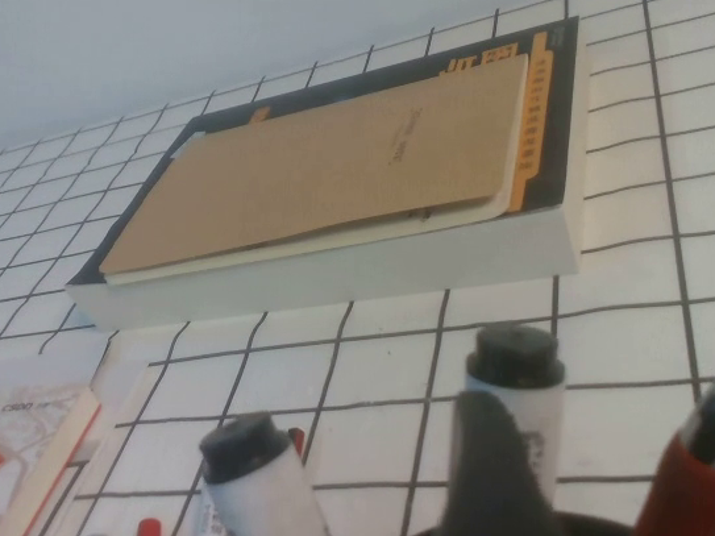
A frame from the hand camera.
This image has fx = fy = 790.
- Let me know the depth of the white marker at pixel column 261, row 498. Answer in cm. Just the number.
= 12.2
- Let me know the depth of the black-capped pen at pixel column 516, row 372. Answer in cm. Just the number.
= 12.3
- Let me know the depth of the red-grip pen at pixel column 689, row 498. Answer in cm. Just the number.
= 11.2
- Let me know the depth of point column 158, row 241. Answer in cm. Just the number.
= 40.9
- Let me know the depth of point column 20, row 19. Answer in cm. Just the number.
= 67.2
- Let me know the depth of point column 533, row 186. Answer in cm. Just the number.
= 33.9
